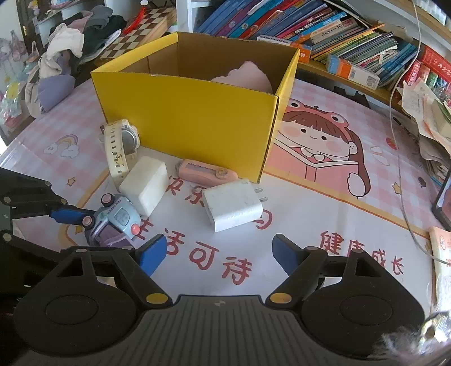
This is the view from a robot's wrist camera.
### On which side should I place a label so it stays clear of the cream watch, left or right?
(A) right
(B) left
A

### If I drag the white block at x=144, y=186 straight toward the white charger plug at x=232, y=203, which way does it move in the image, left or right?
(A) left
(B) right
B

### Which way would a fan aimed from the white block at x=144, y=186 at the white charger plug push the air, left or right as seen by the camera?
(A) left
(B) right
B

